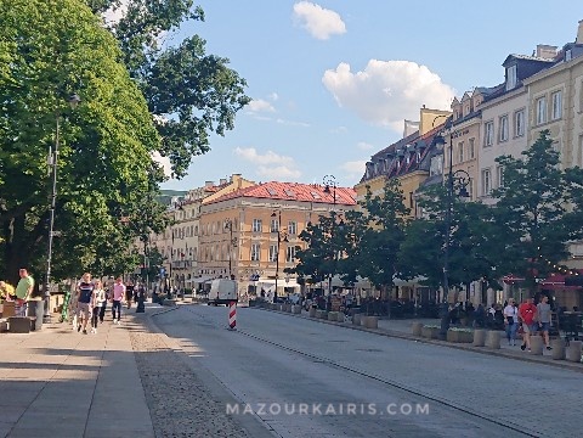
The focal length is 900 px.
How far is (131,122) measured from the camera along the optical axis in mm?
37704

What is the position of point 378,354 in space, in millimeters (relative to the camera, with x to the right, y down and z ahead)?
(2544, 3968, 26387)

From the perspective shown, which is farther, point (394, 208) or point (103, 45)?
point (394, 208)

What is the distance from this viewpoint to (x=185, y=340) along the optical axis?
99.7ft

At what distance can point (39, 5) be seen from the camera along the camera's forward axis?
1396 inches

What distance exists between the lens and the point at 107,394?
44.9 ft

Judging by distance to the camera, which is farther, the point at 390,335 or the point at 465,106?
the point at 465,106

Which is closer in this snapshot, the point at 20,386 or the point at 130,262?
the point at 20,386

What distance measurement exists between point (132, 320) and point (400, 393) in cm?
3050

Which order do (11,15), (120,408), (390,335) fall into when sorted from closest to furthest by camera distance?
(120,408) → (11,15) → (390,335)

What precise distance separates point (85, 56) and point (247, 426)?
2668 centimetres

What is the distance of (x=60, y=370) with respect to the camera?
55.7 ft

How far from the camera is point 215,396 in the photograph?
573 inches

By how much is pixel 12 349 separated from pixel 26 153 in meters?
14.4

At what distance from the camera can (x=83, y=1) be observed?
4025cm

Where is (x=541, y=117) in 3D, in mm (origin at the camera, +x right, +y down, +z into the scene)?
(15610, -6345, 55947)

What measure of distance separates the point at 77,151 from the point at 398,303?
100 feet

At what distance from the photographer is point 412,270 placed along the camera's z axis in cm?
5437

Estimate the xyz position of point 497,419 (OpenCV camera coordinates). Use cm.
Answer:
(296, 287, 1288)

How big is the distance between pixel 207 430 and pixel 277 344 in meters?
18.1

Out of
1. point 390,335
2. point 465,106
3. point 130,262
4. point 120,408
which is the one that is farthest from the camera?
point 465,106

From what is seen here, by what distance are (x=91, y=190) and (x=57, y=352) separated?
52.5 ft

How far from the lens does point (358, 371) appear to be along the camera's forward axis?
19.9 meters
